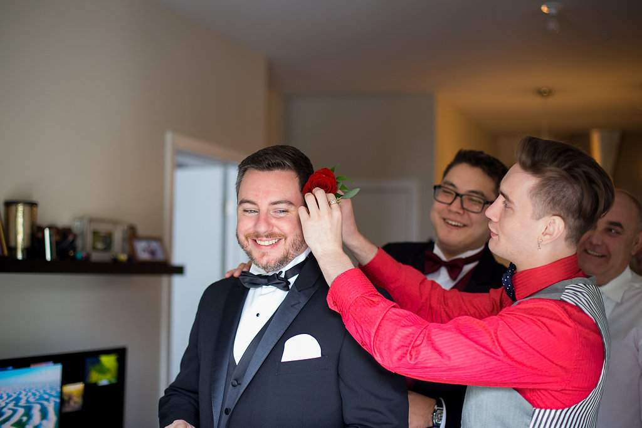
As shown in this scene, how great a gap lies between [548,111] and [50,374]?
7092mm

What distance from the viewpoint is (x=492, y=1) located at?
445 cm

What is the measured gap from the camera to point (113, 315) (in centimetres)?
405

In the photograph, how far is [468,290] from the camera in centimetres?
242

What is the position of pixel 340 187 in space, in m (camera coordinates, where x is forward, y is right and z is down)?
(1.89, 0.06, -0.08)

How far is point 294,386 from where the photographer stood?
1739 mm

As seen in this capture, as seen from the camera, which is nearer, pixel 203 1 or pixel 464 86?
pixel 203 1

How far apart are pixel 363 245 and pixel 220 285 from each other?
0.52 metres

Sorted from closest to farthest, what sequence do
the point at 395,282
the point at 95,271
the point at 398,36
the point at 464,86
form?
the point at 395,282
the point at 95,271
the point at 398,36
the point at 464,86

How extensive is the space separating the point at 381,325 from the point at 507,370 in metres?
0.30

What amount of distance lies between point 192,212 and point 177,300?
2.89 feet

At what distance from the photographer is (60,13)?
12.0ft

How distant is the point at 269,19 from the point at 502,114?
4518 mm

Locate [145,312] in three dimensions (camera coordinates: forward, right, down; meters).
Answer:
(4.35, -1.25, 0.70)

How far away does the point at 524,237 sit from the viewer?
1.59 metres

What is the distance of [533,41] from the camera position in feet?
17.6

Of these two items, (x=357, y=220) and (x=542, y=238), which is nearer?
(x=542, y=238)

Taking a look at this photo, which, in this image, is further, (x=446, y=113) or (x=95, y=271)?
(x=446, y=113)

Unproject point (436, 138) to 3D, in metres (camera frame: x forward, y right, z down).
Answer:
(7.07, 1.33, -0.88)

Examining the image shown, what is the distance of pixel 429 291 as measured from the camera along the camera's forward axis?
6.88 feet

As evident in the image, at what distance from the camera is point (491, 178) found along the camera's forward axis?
105 inches

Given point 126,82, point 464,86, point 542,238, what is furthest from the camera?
point 464,86

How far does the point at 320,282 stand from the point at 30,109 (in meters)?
2.40
